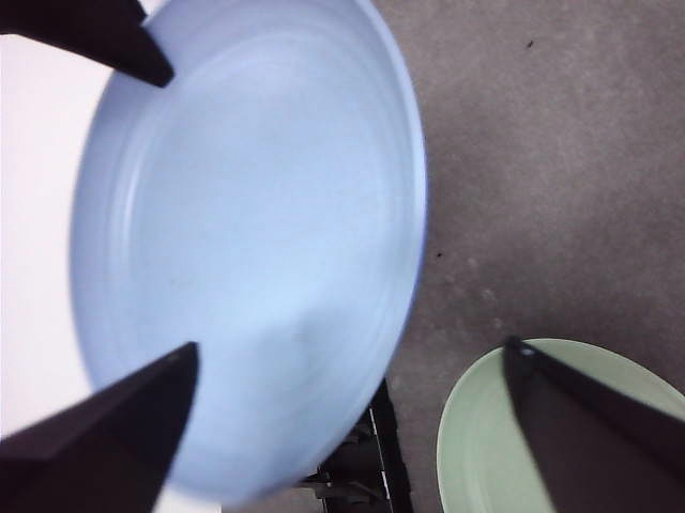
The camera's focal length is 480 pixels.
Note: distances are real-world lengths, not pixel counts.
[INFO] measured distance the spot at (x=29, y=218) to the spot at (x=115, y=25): 66.5 cm
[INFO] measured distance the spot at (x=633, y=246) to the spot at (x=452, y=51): 20.4 cm
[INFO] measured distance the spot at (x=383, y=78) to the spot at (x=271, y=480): 11.7 cm
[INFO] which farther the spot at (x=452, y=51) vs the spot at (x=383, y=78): the spot at (x=452, y=51)
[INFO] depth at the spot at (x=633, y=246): 28.1 cm
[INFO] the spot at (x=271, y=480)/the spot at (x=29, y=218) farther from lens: the spot at (x=29, y=218)
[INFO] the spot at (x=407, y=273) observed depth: 11.8 cm
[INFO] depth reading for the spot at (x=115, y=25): 16.6 cm
